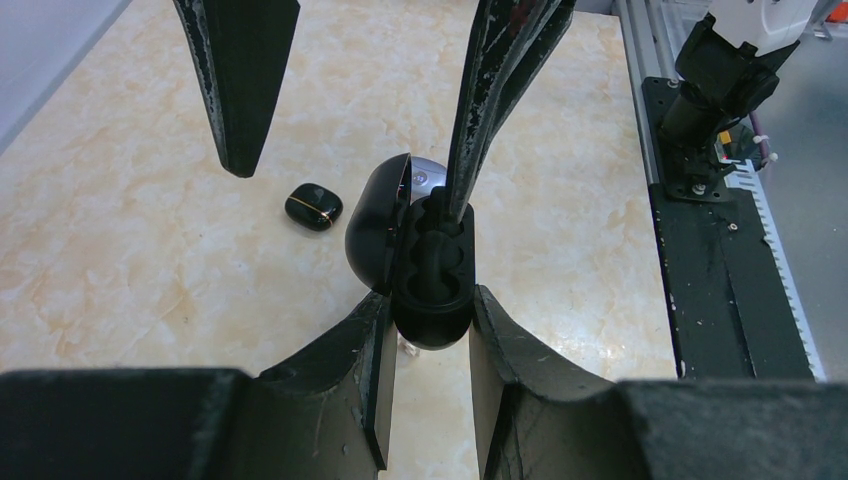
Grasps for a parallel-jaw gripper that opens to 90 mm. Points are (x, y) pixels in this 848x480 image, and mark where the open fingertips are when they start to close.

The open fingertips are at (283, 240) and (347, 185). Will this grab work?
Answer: Yes

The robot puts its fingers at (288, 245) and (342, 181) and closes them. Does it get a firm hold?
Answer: Yes

